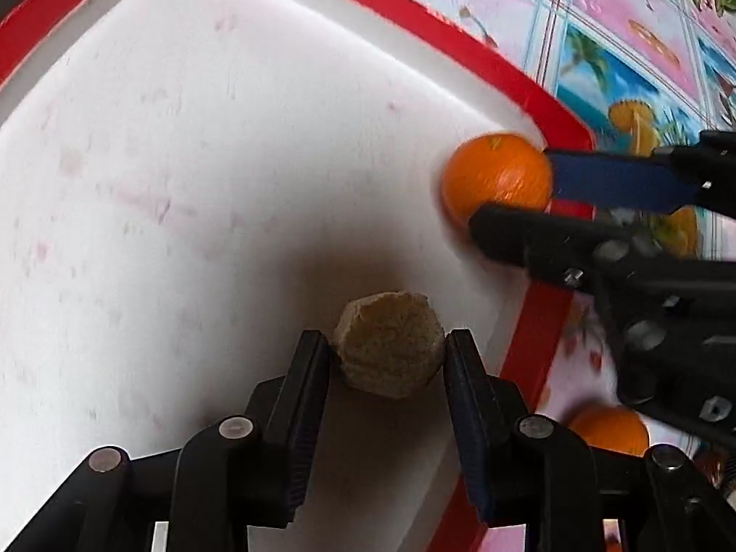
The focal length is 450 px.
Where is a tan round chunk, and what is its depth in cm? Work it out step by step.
Position in the image: (389, 336)
Endpoints: (376, 294), (406, 396)
Size in the image = √((406 - 376)² + (396 - 294)²) = 106 px
Actual size ≈ 2.9 cm
Distance from the camera = focal length × actual size / size in the image = 450 × 2.9 / 106 = 12.3 cm
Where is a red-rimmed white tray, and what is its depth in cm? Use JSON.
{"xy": [199, 146], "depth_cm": 13.6}
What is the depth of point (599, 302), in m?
0.087
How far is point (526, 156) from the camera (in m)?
0.137
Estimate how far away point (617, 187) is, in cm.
13.2
